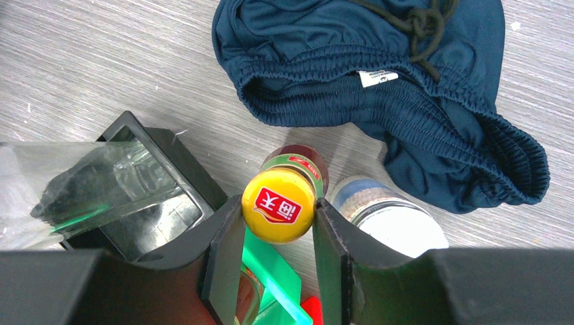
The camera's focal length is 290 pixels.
Hey, which is nearer the camera, the surface at (x=494, y=82) or the surface at (x=128, y=211)?

surface at (x=128, y=211)

Hey, which is nearer the camera, the surface at (x=130, y=68) or the surface at (x=493, y=56)?

surface at (x=493, y=56)

Hey, which is nearer the camera, the surface at (x=285, y=300) or the surface at (x=221, y=176)?

surface at (x=285, y=300)

What's the range from the camera to the surface at (x=416, y=127) (centimetres)? Just the number.

24.7

